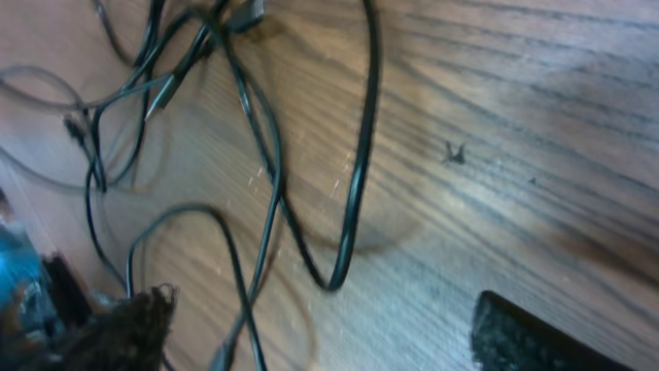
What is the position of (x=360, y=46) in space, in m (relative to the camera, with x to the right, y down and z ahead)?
(0.015, -0.061, 0.149)

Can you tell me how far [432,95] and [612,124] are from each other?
57 millimetres

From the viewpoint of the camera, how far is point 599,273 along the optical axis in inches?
4.23

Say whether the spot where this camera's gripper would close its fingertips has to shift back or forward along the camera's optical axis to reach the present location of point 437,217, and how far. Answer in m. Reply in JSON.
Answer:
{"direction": "forward", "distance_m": 0.042}

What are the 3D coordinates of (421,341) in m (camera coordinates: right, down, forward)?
(0.042, 0.070, 0.146)

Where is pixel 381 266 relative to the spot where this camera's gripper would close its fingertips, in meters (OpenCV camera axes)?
(0.026, 0.003, 0.060)

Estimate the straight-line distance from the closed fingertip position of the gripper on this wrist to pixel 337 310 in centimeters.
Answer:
8.4

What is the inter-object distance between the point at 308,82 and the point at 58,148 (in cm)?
38.4

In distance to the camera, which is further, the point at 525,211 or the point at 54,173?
the point at 54,173

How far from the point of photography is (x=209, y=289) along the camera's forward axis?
0.238 meters

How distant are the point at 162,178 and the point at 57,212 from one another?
270mm

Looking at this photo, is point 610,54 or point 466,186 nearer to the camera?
point 610,54

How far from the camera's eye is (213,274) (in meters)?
0.233

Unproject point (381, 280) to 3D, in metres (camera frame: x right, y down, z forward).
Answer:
(0.025, 0.045, 0.155)

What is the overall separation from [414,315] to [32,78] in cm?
53.5

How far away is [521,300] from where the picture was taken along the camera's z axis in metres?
0.121

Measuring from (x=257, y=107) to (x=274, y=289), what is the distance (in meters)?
0.106

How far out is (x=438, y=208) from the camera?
0.136 meters

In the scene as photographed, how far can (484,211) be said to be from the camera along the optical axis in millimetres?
126

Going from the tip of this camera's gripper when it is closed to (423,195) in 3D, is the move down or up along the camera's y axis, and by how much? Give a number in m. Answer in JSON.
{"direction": "up", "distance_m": 0.030}

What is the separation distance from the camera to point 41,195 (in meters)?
0.452

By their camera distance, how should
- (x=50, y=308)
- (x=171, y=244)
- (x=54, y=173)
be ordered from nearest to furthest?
(x=171, y=244) → (x=50, y=308) → (x=54, y=173)

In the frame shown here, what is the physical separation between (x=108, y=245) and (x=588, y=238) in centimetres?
38.5

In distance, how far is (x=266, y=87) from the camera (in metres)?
0.185

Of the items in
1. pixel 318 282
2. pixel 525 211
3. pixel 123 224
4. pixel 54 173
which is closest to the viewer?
pixel 525 211

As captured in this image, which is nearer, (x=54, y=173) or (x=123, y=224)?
(x=123, y=224)

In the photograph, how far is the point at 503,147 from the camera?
0.394 feet
